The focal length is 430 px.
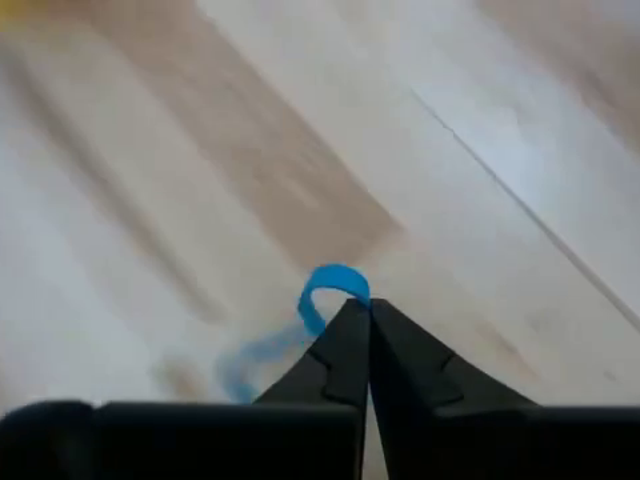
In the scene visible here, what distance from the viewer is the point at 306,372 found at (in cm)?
6.8

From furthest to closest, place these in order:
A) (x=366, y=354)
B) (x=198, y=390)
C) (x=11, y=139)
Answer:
(x=11, y=139), (x=198, y=390), (x=366, y=354)

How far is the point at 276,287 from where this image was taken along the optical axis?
0.19m

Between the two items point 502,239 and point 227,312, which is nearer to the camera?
point 502,239

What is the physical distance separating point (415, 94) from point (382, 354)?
135mm

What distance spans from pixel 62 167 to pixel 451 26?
0.20m

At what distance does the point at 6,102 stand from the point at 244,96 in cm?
13.4

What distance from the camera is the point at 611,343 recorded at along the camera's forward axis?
163 mm

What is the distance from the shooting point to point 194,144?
20.4 centimetres

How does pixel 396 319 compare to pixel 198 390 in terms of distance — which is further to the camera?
pixel 198 390

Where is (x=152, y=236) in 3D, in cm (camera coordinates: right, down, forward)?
(-7.9, -0.2, 20.6)

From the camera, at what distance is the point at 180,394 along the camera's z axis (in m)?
0.20

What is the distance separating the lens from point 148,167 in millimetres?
209

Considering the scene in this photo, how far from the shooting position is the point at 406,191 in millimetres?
183

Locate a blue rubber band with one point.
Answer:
[328,282]

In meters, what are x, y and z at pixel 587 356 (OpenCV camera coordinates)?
(0.103, 0.045, 0.165)

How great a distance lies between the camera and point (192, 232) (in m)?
0.20

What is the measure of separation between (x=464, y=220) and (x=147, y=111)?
157 mm
